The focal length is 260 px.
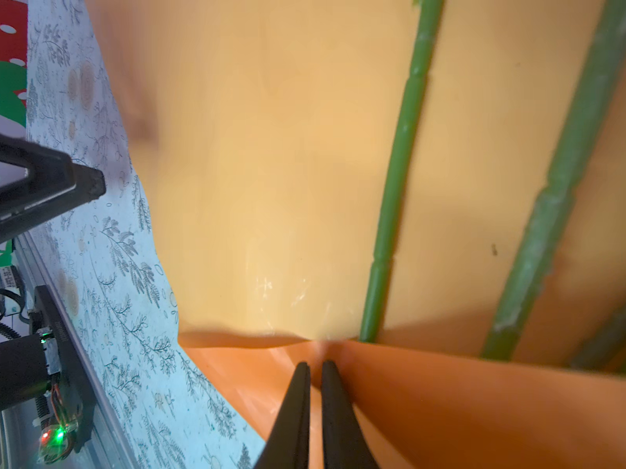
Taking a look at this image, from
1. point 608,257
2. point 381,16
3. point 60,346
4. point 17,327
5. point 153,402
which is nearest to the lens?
point 608,257

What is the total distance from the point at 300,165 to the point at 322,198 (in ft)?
0.05

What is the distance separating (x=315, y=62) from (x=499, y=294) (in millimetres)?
83

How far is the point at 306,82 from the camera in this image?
0.09 meters

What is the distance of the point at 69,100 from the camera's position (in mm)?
261

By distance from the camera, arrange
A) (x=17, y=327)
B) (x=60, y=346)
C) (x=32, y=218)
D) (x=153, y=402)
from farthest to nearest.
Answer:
(x=17, y=327), (x=60, y=346), (x=153, y=402), (x=32, y=218)

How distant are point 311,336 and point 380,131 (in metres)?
0.07

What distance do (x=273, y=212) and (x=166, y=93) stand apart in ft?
0.34

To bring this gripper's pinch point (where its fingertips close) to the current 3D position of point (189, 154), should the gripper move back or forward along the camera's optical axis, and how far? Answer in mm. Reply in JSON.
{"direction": "forward", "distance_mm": 42}

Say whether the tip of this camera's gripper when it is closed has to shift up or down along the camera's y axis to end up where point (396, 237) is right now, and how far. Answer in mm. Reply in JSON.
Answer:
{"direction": "up", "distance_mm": 48}

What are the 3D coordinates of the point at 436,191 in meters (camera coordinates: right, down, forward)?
(0.033, -0.011, 0.071)

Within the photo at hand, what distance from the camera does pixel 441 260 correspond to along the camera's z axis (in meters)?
0.07

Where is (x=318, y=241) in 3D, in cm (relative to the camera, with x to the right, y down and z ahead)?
(0.2, 0.2, 9.3)

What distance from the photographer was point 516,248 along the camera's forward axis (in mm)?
62

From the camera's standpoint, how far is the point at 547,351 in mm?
61

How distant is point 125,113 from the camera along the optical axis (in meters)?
0.19

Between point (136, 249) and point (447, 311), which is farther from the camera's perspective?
point (136, 249)

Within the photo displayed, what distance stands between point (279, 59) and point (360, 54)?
0.108ft

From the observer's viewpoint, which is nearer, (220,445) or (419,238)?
(419,238)

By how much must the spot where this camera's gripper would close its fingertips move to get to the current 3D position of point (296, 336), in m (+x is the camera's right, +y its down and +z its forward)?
(-0.006, -0.012, 0.008)

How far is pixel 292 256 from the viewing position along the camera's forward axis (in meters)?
0.10

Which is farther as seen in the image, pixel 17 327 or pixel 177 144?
pixel 17 327

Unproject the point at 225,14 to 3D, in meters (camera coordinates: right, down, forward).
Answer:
(-0.037, -0.087, 0.110)

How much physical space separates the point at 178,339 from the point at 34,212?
95mm

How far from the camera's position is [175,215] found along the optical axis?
0.503 feet

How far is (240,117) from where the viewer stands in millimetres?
109

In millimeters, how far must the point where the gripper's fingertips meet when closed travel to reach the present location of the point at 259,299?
36
